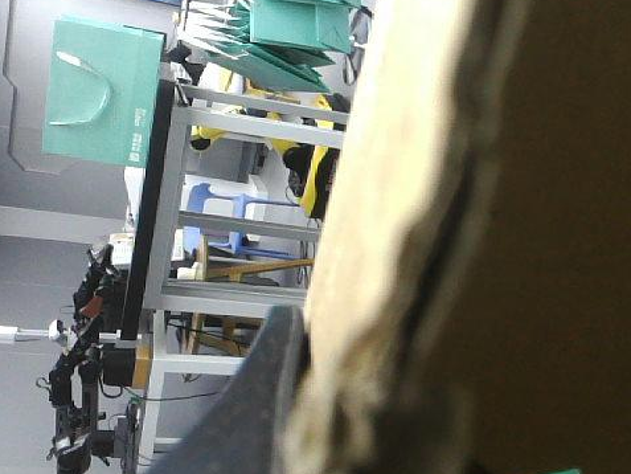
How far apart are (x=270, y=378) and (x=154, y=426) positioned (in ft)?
8.000

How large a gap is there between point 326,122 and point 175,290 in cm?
185.1

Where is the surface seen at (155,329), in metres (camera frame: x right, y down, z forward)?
(-0.568, 0.324, 2.360)

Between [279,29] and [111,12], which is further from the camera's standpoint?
[111,12]

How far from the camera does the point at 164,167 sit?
2073 mm

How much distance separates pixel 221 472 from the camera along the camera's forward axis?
0.230 ft

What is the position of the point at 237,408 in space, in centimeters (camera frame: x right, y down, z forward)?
(-1.0, 2.1, 8.5)

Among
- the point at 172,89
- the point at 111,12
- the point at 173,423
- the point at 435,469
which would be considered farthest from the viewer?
the point at 111,12

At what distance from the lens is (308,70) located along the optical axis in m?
2.569

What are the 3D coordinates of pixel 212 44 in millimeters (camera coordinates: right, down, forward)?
(-393, -734, 2438)

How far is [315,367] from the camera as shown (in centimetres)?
9.6

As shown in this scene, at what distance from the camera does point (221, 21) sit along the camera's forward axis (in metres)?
2.453

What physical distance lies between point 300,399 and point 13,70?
5.939m

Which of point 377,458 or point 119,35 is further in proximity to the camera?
point 119,35

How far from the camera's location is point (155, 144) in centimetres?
203.3

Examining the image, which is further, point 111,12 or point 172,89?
point 111,12

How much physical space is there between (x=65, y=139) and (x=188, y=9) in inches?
27.23

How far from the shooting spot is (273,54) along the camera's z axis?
2.432 metres

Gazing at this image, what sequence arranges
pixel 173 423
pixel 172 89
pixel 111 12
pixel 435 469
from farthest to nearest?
pixel 111 12 > pixel 173 423 > pixel 172 89 > pixel 435 469

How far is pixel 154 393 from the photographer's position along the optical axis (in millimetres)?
2303

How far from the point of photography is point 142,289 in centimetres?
218.2

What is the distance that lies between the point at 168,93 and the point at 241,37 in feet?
1.695

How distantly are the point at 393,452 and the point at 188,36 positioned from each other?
258.6 cm
